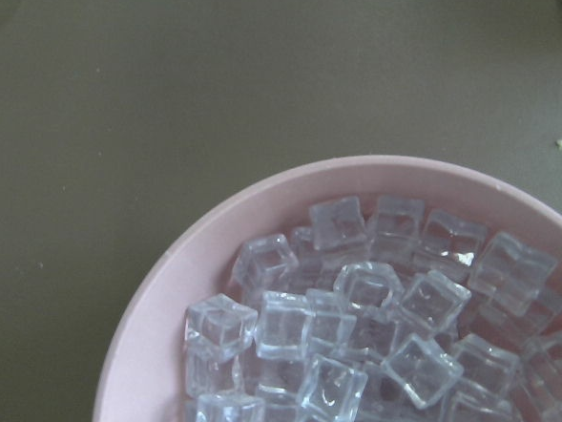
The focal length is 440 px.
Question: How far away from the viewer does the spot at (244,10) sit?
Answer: 10.7 inches

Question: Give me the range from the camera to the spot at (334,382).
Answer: 7.4 inches

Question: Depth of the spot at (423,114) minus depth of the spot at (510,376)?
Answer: 3.1 inches

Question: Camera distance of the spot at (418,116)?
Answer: 10.2 inches

